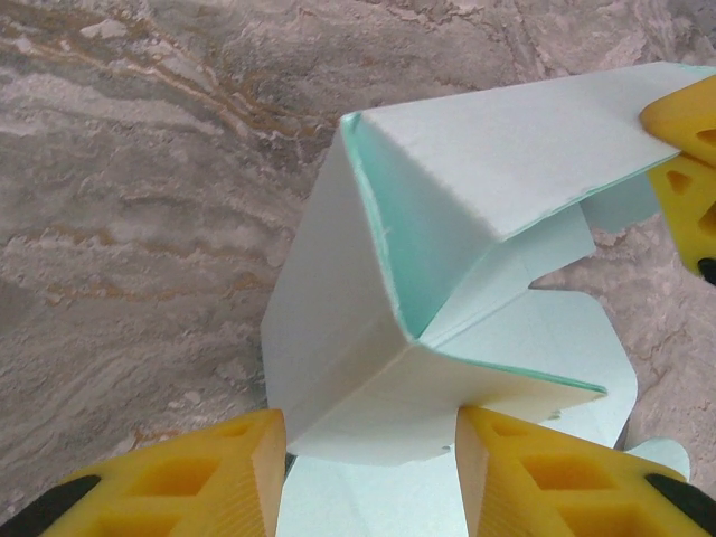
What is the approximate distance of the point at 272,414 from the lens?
0.281 ft

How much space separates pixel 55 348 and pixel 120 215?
0.049 m

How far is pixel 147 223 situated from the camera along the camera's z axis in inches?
6.30

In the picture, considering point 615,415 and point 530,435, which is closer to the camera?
point 530,435

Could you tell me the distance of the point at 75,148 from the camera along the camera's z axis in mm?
156

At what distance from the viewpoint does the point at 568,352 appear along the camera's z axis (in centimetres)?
23.9

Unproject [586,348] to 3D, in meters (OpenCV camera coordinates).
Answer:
(0.127, 0.045, 0.247)

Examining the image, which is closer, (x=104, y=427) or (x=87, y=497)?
(x=87, y=497)

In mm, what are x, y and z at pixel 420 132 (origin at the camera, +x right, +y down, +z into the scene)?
(11, -26, 83)

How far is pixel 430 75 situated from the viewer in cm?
25.4

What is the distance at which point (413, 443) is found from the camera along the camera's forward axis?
4.83 inches

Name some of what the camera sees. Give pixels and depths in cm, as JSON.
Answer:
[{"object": "paper box", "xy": [369, 336], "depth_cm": 7.8}]

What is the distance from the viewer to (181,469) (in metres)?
0.071

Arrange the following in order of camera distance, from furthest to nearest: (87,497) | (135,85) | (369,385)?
1. (135,85)
2. (369,385)
3. (87,497)

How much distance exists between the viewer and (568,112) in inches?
4.13

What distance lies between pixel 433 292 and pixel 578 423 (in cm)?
19.9

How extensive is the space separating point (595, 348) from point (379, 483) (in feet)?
0.506

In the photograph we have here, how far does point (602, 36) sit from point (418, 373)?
1.355 feet
